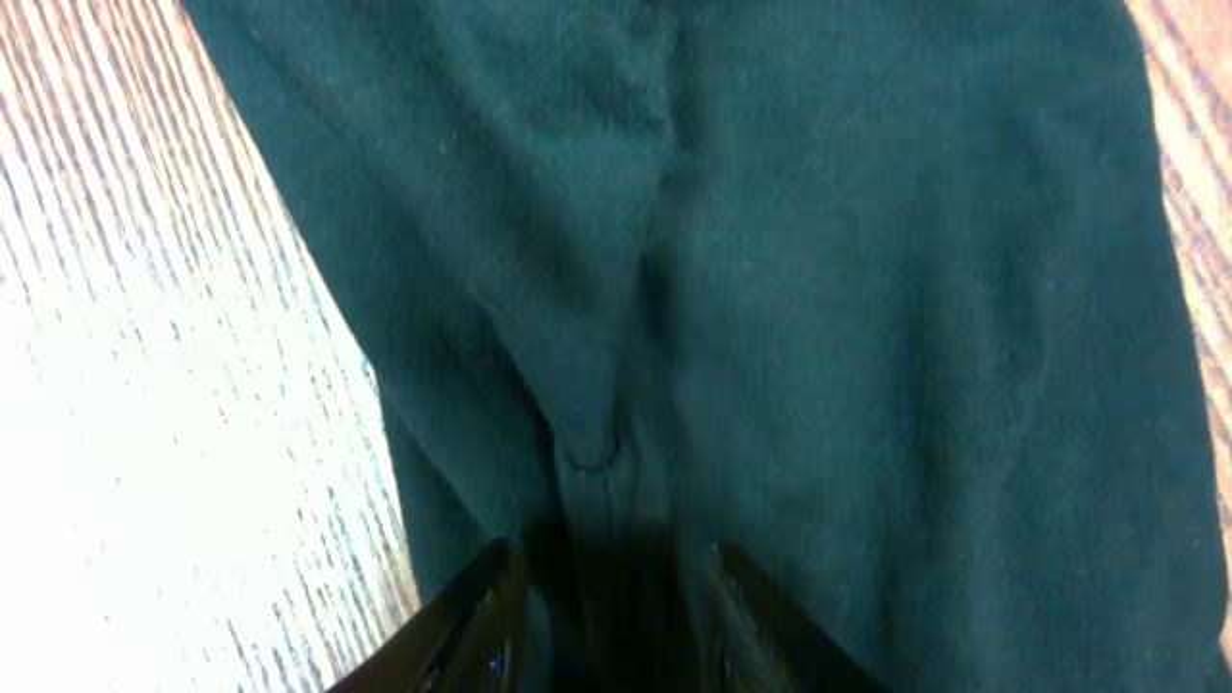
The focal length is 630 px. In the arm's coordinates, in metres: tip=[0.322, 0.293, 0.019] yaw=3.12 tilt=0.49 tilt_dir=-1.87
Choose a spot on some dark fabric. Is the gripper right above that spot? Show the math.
Dark fabric: at (738, 243)
Where the gripper would land: (596, 544)
Offset right in the picture ≈ 0.028 m
Offset up in the picture ≈ 0.056 m
Picture right, in the arm's axes = (cos(yaw), sin(yaw)) = (cos(3.12), sin(3.12)) = (-1.000, 0.022)
Picture up, in the arm's axes = (-sin(yaw), cos(yaw)) = (-0.022, -1.000)
Move = offset right × picture right + offset up × picture up = 0.028 × (-1.000, 0.022) + 0.056 × (-0.022, -1.000) = (-0.029, -0.055) m
Target = tip + move = (0.322, 0.293) + (-0.029, -0.055) = (0.293, 0.238) m
Distance to move = √((-0.029)² + (-0.055)²) = 0.062 m
Lined up (within 0.02 m)? 0.062 ≥ 0.02, so no
